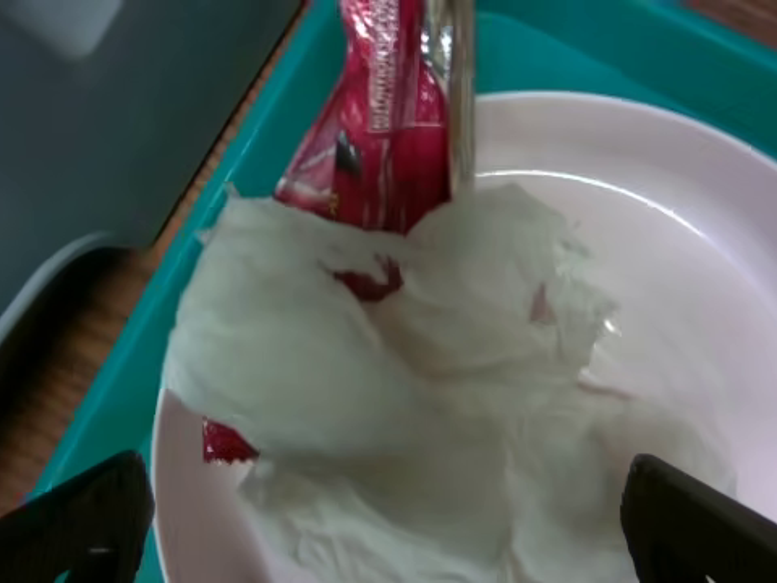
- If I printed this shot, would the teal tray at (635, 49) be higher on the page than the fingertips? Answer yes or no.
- Yes.
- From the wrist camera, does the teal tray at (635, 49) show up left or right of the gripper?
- Right.
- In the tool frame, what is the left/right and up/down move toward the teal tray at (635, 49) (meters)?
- Right 0.066 m and up 0.071 m.
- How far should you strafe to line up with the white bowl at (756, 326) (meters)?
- Right 0.092 m.
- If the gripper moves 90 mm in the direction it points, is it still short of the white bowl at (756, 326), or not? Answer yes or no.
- No.
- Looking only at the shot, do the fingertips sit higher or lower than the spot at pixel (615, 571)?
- Higher.
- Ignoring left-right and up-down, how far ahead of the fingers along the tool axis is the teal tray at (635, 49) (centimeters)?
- 8.1 cm.
